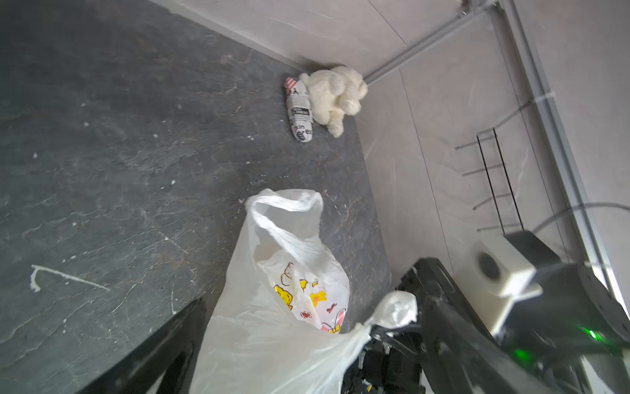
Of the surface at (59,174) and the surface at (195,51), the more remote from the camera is the surface at (195,51).
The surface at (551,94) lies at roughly 0.512 m from the camera.
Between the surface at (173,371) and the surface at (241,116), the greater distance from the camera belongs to the surface at (241,116).
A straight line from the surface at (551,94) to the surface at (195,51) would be 0.784 m long.
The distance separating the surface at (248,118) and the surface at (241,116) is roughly 0.016 m.
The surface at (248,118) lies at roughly 0.467 m from the camera.
